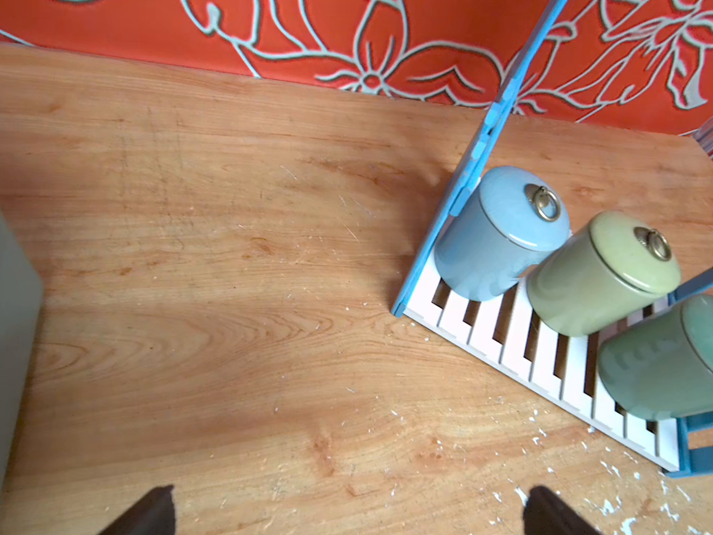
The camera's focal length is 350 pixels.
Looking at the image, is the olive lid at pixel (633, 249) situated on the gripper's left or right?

right

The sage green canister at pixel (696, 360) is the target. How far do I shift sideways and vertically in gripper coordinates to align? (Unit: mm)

right: 264 mm; down: 67 mm

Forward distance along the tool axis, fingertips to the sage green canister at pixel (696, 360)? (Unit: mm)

155 mm

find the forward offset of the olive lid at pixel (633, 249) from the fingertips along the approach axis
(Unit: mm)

202 mm

